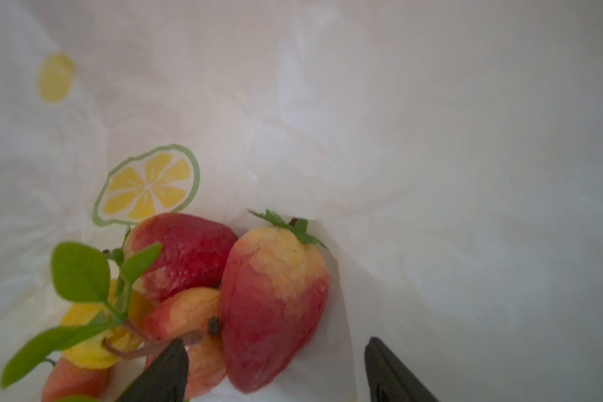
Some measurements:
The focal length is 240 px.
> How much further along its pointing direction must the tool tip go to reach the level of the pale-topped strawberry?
1.5 cm.
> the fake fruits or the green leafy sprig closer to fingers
The fake fruits.
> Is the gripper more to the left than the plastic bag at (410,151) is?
Yes.
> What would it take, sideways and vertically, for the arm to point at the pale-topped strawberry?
Right by 0.1 cm and up by 0.9 cm.
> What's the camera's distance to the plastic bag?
15.0 cm.
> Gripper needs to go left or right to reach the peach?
Left.
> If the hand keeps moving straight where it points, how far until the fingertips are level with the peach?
2.8 cm.
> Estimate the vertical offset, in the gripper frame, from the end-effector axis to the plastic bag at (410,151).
Up by 5.1 cm.
